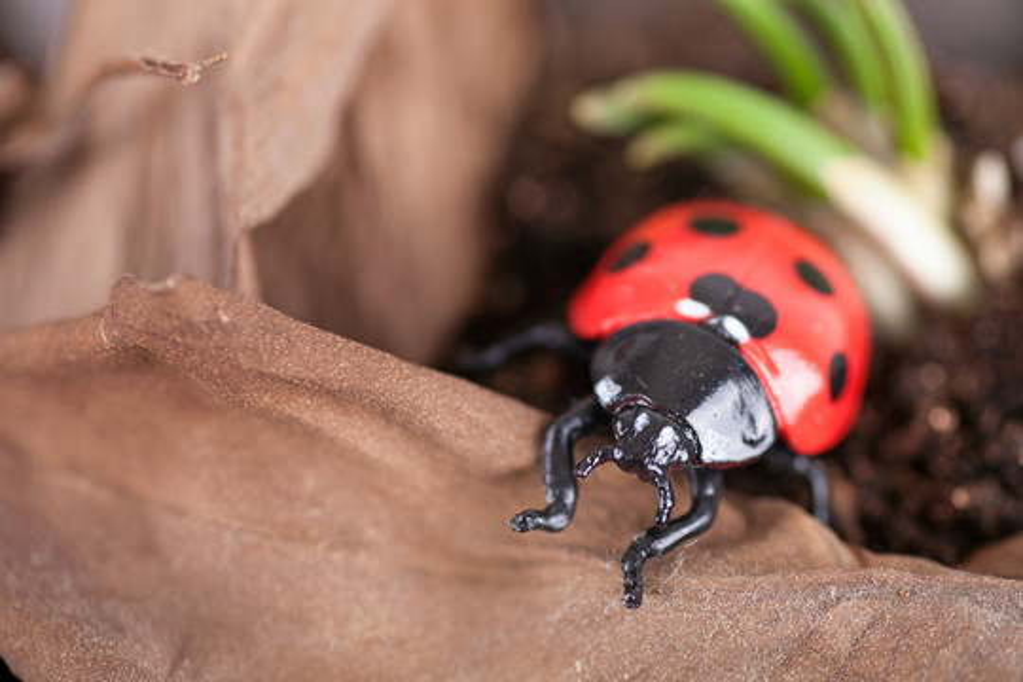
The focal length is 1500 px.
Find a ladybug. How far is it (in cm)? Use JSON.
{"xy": [705, 364], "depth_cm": 15.1}
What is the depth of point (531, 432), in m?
0.145
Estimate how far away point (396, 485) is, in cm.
14.2
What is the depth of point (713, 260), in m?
0.161
